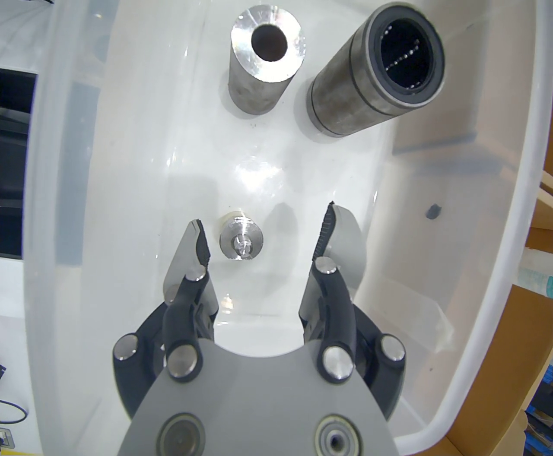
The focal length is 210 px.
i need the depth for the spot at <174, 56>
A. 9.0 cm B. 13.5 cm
B. 13.5 cm
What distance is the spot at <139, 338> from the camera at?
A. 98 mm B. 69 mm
B. 69 mm
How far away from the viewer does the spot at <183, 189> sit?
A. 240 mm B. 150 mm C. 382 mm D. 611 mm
B. 150 mm
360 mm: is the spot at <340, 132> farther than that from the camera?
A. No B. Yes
A. No
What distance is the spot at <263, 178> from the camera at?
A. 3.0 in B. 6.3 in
B. 6.3 in
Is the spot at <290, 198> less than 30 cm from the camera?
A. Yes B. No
A. Yes
